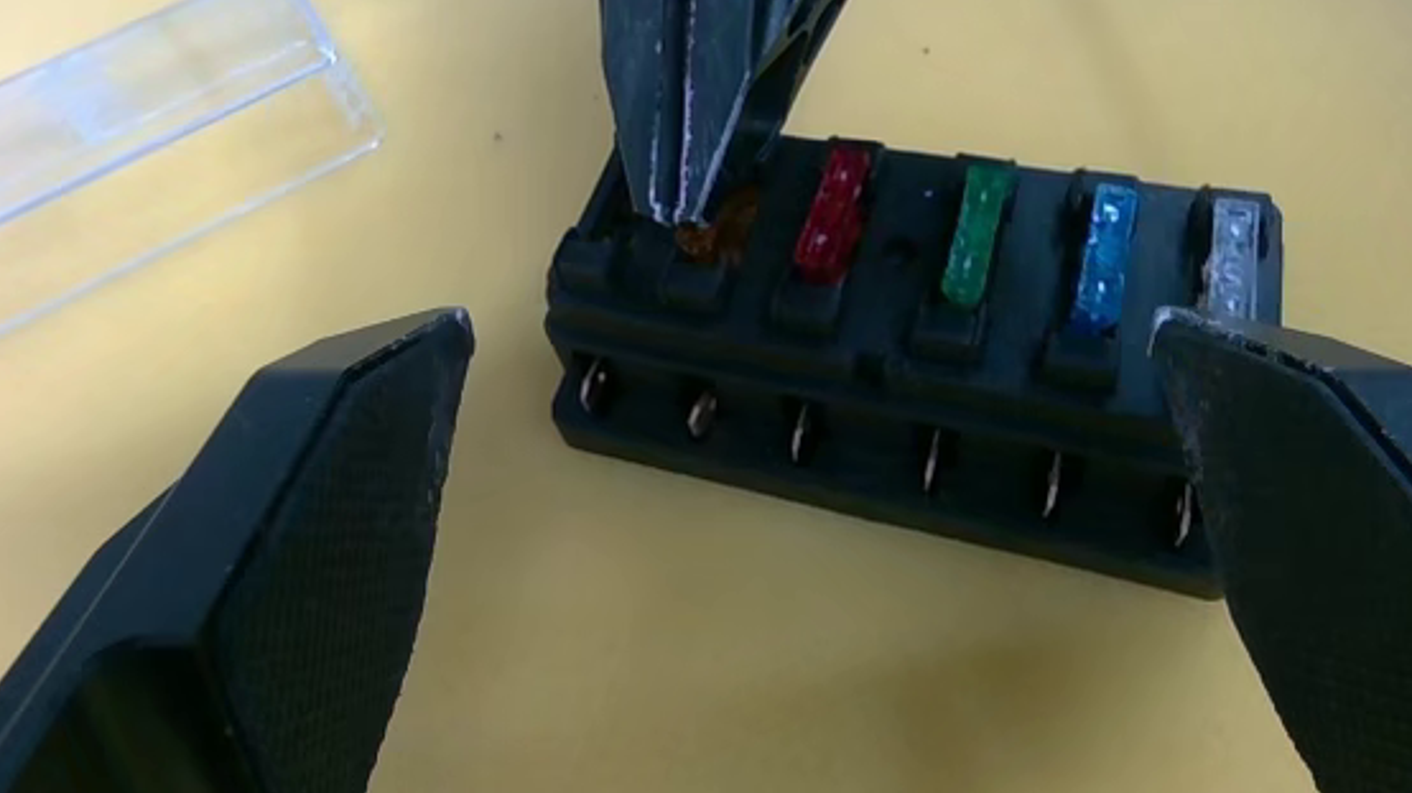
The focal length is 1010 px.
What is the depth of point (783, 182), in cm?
13.8
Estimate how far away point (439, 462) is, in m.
0.09
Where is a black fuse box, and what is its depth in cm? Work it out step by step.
Pixel: (857, 396)
Edges: (867, 516), (944, 157)
Size in the image = √((944 - 867)² + (516 - 157)²) = 367 px
Actual size ≈ 4.9 cm
Distance = focal length × actual size / size in the image = 1010 × 4.9 / 367 = 13.5 cm
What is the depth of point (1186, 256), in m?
0.13
